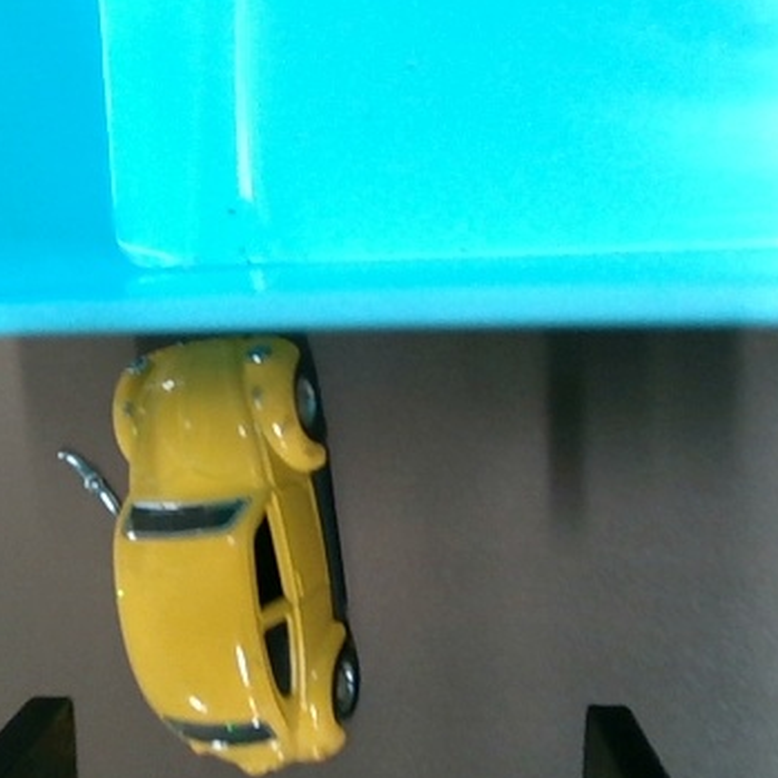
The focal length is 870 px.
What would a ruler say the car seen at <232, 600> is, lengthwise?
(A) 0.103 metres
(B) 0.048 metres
A
